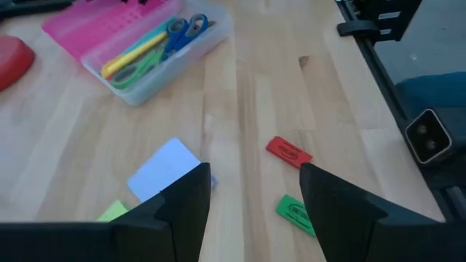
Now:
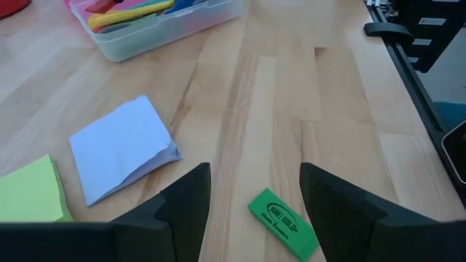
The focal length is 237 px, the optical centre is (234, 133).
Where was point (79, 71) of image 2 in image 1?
[109, 120]
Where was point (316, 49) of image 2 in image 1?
[300, 58]
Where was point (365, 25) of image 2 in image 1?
[338, 25]
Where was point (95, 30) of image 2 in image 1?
[108, 78]
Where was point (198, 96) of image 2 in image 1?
[214, 125]
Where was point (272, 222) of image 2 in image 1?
[294, 218]
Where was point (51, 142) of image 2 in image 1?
[114, 188]
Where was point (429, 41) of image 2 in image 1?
[399, 12]
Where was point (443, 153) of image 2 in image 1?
[407, 140]
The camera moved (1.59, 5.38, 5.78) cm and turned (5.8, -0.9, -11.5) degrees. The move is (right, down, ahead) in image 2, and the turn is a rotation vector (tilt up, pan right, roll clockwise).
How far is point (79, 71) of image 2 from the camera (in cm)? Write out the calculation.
In image 1: (109, 120)
Lens distortion: small
With the camera's turn undone = (109, 120) rotated by (-5.8, 0.9, 11.5) degrees = (117, 120)
Disparity in y = 120 - 71 = 49 px
Pixels from centre = 120 - 133 = -13 px
Depth = (focal length * move down - pixels from centre * move ahead) / disparity = (237 * 5.38 - (-13) * 5.78) / 49 = (1275.06 - (-75.14)) / 49 = 1350.2 / 49 = 27.6 cm
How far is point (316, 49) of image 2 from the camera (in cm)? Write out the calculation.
In image 1: (300, 58)
Lens distortion: small
With the camera's turn undone = (300, 58) rotated by (-5.8, 0.9, 11.5) degrees = (313, 98)
Disparity in y = 98 - 49 = 49 px
Pixels from centre = 98 - 133 = -35 px
Depth = (focal length * move down - pixels from centre * move ahead) / disparity = (237 * 5.38 - (-35) * 5.78) / 49 = (1275.06 - (-202.3)) / 49 = 1477.36 / 49 = 30.2 cm
